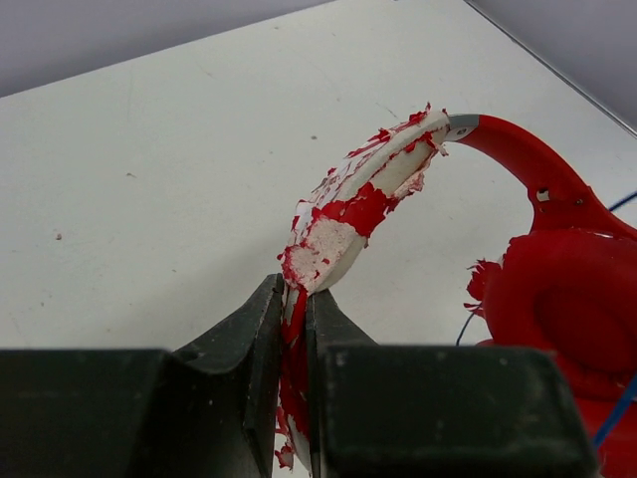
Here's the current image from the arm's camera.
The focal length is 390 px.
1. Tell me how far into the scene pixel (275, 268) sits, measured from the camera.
377 mm
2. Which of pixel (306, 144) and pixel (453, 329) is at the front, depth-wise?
pixel (453, 329)
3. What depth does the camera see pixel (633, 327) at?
146 mm
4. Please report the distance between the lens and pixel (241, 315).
104 mm
